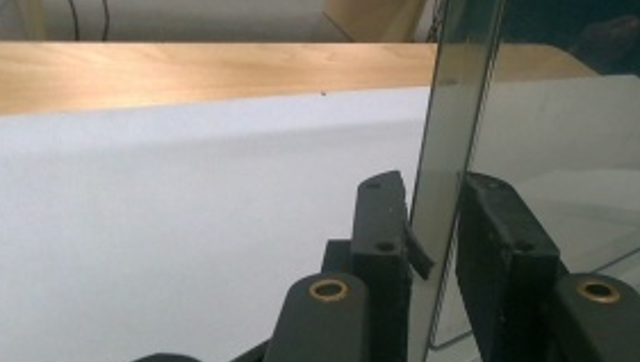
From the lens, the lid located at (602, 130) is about 16.2 cm away.
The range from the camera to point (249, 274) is 18.8 cm.
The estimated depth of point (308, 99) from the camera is 29.7 cm.
